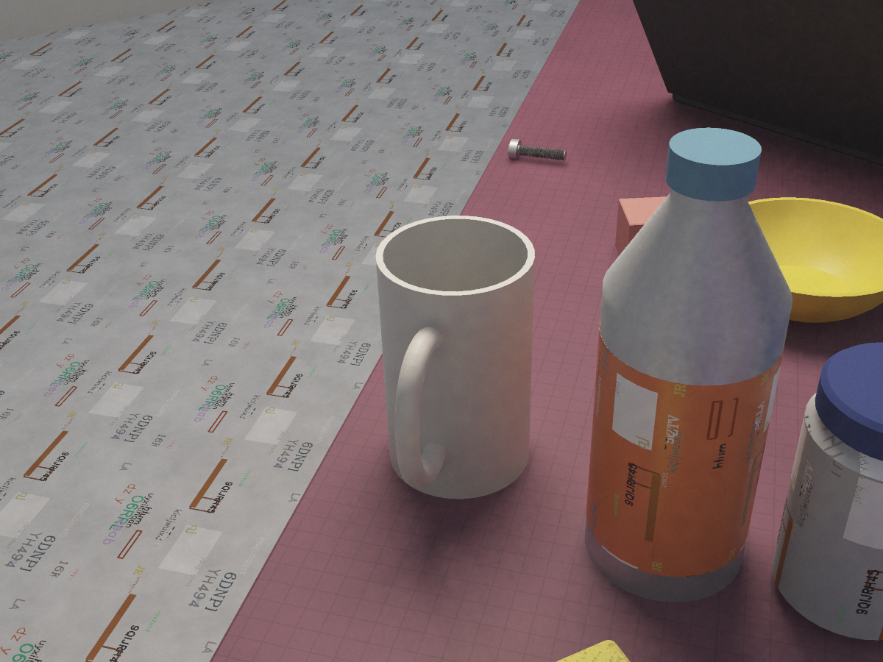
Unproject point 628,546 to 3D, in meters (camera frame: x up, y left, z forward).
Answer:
(-0.086, -0.075, 0.415)

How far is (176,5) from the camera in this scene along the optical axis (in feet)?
11.024

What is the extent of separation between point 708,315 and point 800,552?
0.112m

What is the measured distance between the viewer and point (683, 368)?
0.359m

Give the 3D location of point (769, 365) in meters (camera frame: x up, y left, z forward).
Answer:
(-0.012, -0.116, 0.367)

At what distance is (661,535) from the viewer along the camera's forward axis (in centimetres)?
40.4

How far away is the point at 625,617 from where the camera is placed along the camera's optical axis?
418 mm

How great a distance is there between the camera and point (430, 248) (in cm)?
47.4

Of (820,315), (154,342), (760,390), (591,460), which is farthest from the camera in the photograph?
(154,342)

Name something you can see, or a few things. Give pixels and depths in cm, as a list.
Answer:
- bottle (686,379): 36.1 cm
- bolt (533,151): 76.5 cm

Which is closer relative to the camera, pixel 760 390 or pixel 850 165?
pixel 760 390

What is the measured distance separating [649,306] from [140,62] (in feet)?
9.390

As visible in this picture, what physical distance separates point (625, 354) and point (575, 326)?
0.219 metres

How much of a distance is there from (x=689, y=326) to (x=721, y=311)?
0.012 meters

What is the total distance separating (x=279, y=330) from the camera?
71.20 inches

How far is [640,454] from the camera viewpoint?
0.388m

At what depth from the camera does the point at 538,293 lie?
2.035 feet

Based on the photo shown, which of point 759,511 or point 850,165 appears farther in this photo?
point 850,165
